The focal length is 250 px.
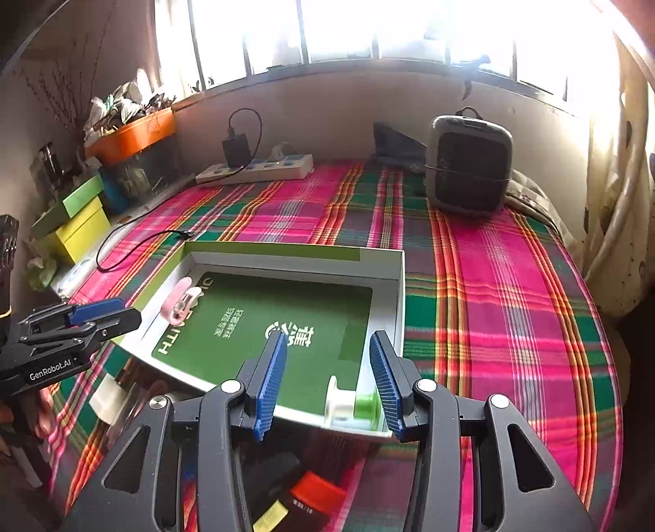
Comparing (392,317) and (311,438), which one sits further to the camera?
(392,317)

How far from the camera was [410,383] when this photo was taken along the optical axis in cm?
7.9

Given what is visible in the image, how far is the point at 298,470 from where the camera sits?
0.106 metres

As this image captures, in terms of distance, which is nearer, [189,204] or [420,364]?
[420,364]

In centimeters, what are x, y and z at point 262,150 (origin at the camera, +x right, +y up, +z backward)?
(-14.7, 28.6, -51.8)

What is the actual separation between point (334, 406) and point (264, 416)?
2.53 inches

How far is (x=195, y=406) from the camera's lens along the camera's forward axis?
7.0 centimetres

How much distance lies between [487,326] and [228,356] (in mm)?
219

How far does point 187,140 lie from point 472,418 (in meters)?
0.751

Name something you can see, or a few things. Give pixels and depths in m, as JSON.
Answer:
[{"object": "pink clip", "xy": [180, 301], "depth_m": 0.216}, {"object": "grey heater", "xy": [469, 168], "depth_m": 0.256}]

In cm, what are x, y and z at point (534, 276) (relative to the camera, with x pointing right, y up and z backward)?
(23.4, -0.1, -21.2)

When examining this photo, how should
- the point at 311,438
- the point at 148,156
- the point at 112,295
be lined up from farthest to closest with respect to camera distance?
the point at 148,156
the point at 112,295
the point at 311,438

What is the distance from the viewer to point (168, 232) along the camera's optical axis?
35.5cm

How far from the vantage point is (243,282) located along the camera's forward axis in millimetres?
247

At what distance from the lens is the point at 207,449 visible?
4.9 cm

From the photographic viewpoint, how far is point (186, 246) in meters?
0.262

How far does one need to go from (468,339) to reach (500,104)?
17.61 inches

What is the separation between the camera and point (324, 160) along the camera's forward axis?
499 millimetres
